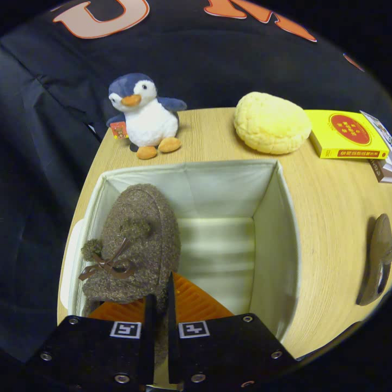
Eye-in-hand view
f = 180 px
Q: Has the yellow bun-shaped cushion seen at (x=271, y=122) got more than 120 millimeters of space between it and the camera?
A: yep
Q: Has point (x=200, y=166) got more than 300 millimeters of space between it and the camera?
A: nope
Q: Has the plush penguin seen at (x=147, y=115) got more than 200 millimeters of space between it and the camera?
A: yep
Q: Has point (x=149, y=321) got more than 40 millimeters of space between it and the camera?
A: yep
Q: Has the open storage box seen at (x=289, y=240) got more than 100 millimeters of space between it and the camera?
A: yep
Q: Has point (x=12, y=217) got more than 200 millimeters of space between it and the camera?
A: yep
